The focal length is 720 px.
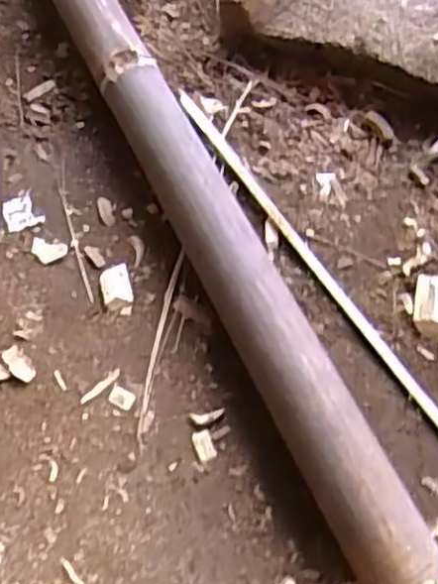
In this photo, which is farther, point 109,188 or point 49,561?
point 109,188

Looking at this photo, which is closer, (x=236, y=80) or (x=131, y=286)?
(x=131, y=286)

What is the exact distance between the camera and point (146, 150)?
23.47 inches

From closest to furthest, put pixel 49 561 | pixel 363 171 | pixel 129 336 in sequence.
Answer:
pixel 49 561 → pixel 129 336 → pixel 363 171

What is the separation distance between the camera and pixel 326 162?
639 mm

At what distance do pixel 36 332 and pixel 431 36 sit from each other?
0.43 meters

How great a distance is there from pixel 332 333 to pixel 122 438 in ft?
0.59

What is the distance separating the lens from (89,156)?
0.64m

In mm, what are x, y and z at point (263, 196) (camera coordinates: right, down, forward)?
(38, -83, 623)

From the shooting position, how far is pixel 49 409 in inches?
21.93

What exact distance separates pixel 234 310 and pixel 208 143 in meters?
0.17

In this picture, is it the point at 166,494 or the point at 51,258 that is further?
the point at 51,258

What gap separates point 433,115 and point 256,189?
17.9 centimetres

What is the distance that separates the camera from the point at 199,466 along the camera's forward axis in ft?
1.77

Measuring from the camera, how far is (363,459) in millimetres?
492

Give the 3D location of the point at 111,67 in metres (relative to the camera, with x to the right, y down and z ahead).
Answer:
(-0.093, -0.192, 0.604)

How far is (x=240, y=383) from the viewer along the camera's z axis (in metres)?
0.56

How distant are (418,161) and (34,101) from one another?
1.164 ft

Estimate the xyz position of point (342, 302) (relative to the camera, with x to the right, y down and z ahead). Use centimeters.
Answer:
(10.0, 0.8, 58.9)

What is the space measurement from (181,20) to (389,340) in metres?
0.37

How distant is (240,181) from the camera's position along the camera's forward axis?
0.63 m

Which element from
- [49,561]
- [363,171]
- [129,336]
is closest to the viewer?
[49,561]

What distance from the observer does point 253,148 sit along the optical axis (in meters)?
0.64
